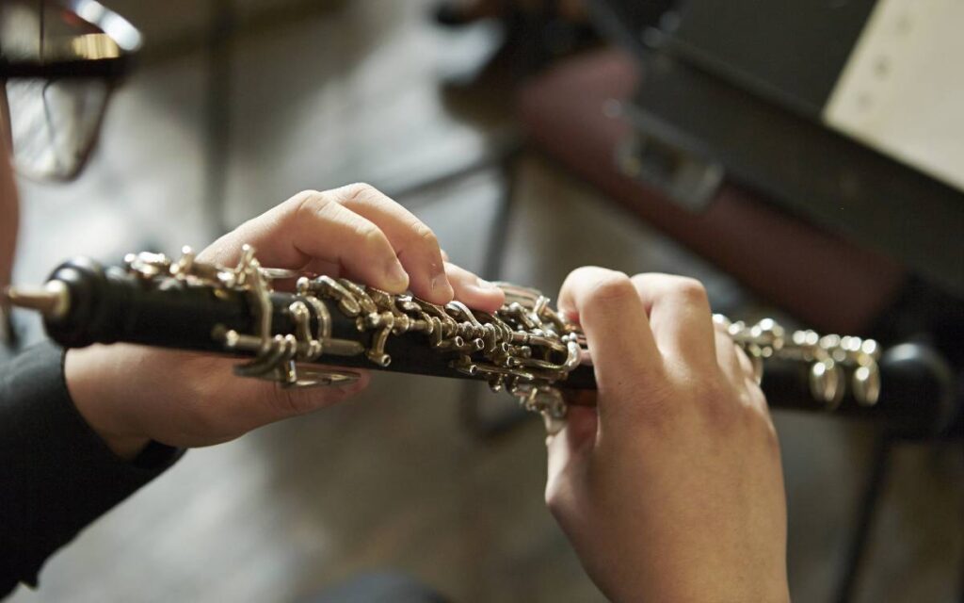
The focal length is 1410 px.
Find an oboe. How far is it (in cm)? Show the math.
Location: (438, 339)
Opposite edges: (12, 292), (944, 387)
Apparent size = sqrt((944 - 12)**2 + (387 - 292)**2) = 937 px
Physical size ~ 54.0 cm
Distance = focal length * physical size / apparent size = 1410 * 54.0 / 937 = 81.3 cm
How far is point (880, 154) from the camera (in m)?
1.220
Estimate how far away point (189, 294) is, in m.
0.726
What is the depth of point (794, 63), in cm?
125.5
